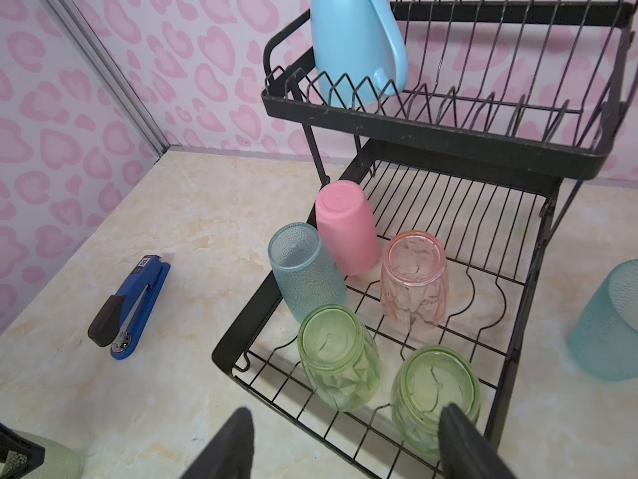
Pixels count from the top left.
Compute the lateral displacement of the black dish rack near (471,152) from the center of the fingertips. 8.7 cm right.
What move in the plane normal to the approach direction makes the tool tip face the light-blue mug near (359,44) head-on? 1.8 cm right, then 11.9 cm up.
In the camera's picture, would you move the gripper up or down to point at the black dish rack near (471,152)? Up.
Give me the fingertip distance to the pink tumbler near (343,214). 26.0 cm.
How much farther forward along the approach axis is the black dish rack near (471,152) than the fingertips? 14.5 cm.
Question for the scene: gripper goes 45 cm ahead in its facing direction — is the light-blue mug near (359,44) still beyond it? (yes/no) No.
